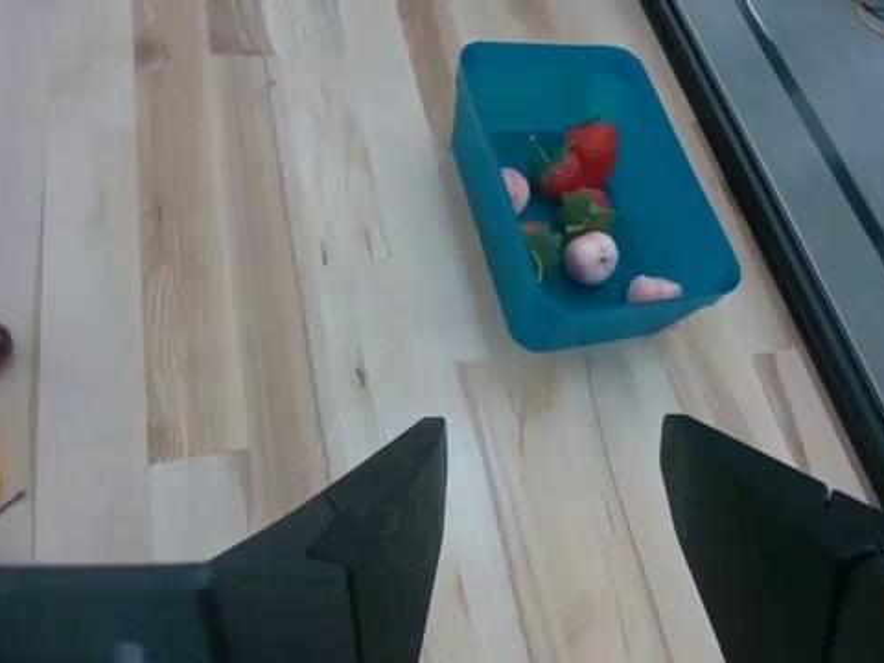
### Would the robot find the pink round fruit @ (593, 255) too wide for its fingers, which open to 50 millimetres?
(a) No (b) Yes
a

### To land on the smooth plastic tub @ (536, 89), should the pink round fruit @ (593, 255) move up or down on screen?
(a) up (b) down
a

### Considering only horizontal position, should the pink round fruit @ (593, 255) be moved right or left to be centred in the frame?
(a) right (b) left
b

